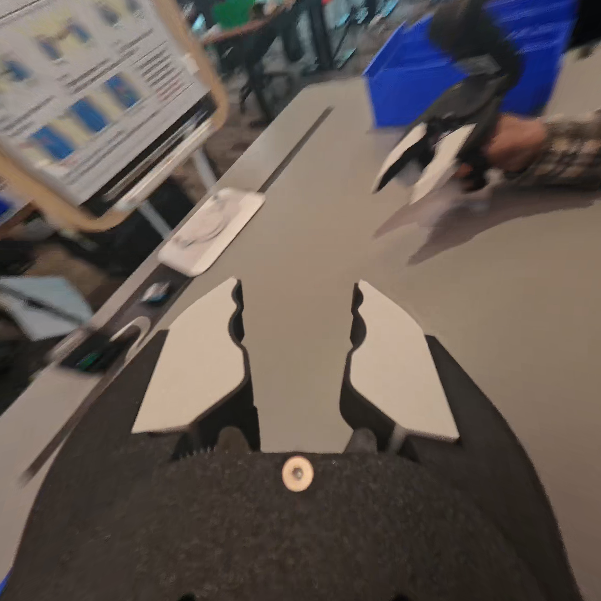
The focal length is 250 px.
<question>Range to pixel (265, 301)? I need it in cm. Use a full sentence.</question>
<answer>From the lens, pixel (265, 301) is about 39.7 centimeters away.</answer>
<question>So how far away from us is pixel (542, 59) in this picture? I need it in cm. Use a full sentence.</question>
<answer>From where the picture was taken, pixel (542, 59) is about 35.3 centimeters away.</answer>
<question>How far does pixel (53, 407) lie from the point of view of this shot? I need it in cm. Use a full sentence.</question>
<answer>Looking through the camera, pixel (53, 407) is about 42.4 centimeters away.</answer>
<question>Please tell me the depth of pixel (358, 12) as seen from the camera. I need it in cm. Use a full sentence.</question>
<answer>The estimated depth of pixel (358, 12) from the camera is 310.6 centimeters.</answer>
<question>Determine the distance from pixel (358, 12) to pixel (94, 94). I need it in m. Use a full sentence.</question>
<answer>Taking depth into account, pixel (358, 12) and pixel (94, 94) are 4.416 meters apart.</answer>
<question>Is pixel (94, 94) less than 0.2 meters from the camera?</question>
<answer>no</answer>
